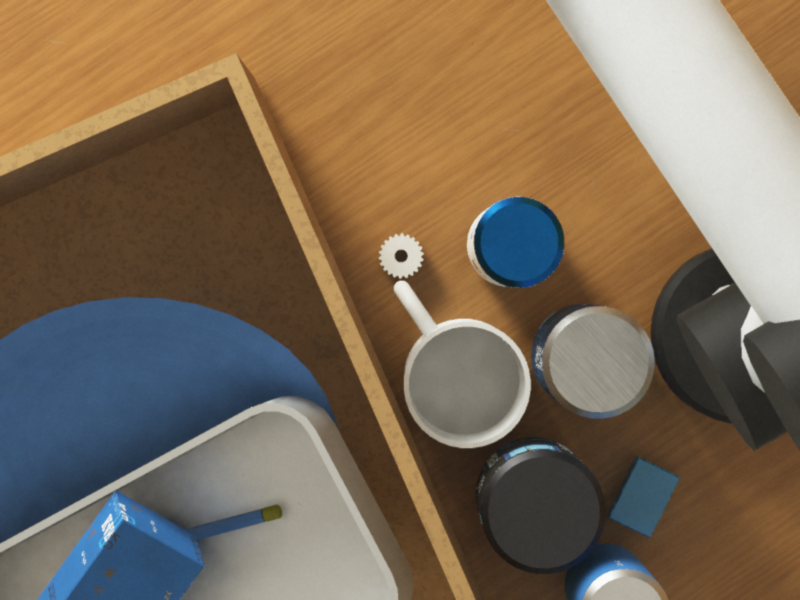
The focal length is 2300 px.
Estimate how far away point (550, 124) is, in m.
1.466
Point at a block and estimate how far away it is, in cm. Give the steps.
Pixel: (642, 496)
Edge pixels: (628, 526), (658, 466)
Apparent size = sqrt((658 - 628)**2 + (526 - 466)**2) = 67 px
Real size ~ 4.2 cm
Distance = focal length * real size / apparent size = 2300 * 4.2 / 67 = 144.2 cm
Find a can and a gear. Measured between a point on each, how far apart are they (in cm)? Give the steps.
Can: pixel (593, 360), depth ~ 134.5 cm
Gear: pixel (396, 246), depth ~ 145.2 cm
Gap in the image plane ~ 13.5 cm
Depth gap = 145.2 - 134.5 = 10.7 cm
Total distance = sqrt(gap in the image plane**2 + depth gap**2) = sqrt(13.5**2 + 10.7**2) = 17.2 cm
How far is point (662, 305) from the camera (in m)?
1.435
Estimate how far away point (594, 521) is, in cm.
135.9
